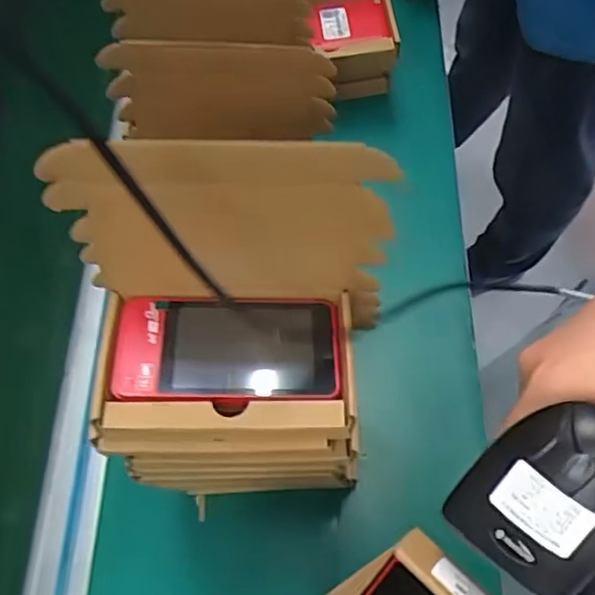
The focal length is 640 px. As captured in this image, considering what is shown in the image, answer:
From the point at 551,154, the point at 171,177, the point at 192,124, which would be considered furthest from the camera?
the point at 551,154

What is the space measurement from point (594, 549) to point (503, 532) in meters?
0.037

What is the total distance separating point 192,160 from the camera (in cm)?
27.8

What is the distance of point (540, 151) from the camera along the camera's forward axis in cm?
90.0

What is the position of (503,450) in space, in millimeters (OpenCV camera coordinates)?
(94, 70, 291)

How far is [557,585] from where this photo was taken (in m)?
0.278

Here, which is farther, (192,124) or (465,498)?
(192,124)

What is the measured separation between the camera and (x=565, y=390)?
0.951 feet

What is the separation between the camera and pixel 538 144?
2.914 ft

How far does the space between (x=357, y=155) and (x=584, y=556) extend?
19.9 cm

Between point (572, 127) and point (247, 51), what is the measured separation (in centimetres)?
54.7

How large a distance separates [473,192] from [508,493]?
1109 millimetres

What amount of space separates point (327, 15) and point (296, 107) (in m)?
0.181

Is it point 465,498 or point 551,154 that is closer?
point 465,498

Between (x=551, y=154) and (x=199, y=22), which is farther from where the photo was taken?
(x=551, y=154)

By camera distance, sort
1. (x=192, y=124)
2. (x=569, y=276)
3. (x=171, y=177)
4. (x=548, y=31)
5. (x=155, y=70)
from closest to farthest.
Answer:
(x=171, y=177), (x=155, y=70), (x=192, y=124), (x=548, y=31), (x=569, y=276)

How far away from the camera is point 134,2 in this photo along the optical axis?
19.30 inches

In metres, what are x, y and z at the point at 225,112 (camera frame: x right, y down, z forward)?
(-0.054, -0.138, 0.474)

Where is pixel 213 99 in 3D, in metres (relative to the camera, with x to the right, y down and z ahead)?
(-0.061, -0.143, 0.460)

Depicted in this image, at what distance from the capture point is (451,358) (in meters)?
0.528

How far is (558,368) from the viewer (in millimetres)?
297

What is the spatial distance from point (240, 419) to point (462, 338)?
0.269 meters

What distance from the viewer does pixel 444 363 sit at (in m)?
0.527
